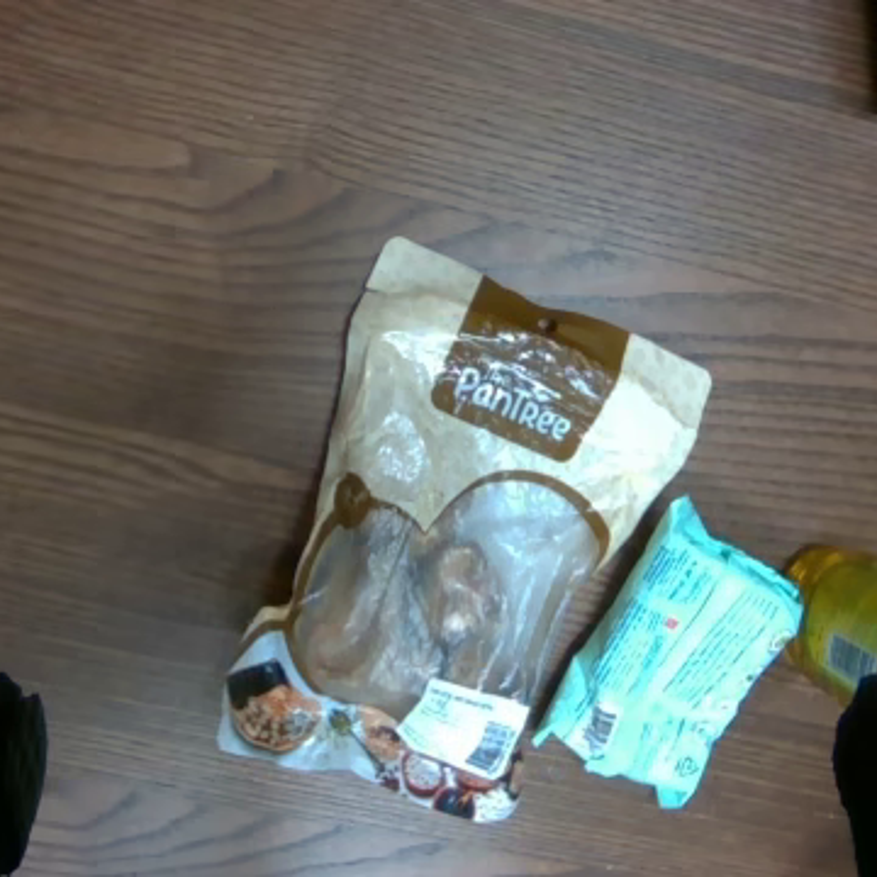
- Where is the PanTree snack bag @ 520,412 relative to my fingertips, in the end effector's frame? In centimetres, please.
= 4.4 right, 6.3 down and 23.2 forward
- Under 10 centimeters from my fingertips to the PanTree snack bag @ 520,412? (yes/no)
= No.
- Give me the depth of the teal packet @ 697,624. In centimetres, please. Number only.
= 33.6
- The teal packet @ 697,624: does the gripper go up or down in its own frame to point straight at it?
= down
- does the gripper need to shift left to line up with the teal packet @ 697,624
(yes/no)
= No.
